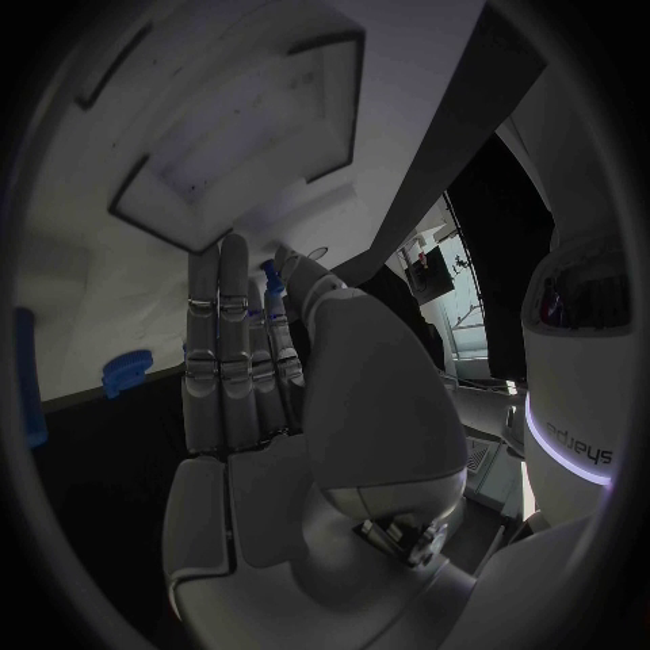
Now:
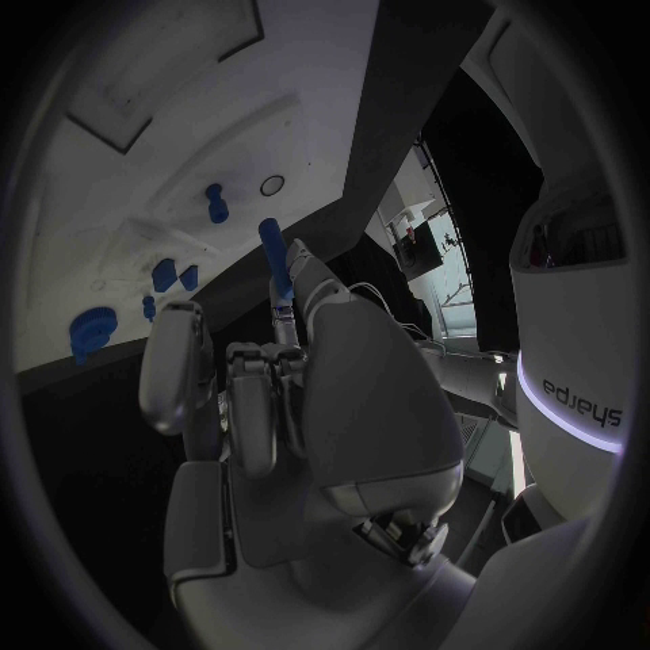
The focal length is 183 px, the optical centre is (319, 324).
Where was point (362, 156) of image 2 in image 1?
[394, 216]
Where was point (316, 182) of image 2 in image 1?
[351, 242]
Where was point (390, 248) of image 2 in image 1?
[403, 273]
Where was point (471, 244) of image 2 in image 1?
[483, 270]
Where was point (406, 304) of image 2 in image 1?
[418, 329]
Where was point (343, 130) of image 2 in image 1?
[384, 202]
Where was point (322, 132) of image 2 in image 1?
[367, 206]
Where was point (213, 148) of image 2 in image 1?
[273, 230]
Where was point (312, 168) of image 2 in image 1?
[351, 233]
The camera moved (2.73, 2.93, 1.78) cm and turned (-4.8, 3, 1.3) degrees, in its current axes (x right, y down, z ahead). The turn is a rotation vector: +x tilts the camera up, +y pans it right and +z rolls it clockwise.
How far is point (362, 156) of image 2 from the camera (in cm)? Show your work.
Same point in image 1: (394, 216)
Lens distortion: too large to triangulate
Depth by eye ≈ 16.1 cm
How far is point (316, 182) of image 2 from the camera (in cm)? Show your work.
Same point in image 1: (351, 242)
Lens distortion: too large to triangulate
Depth by eye ≈ 16.8 cm
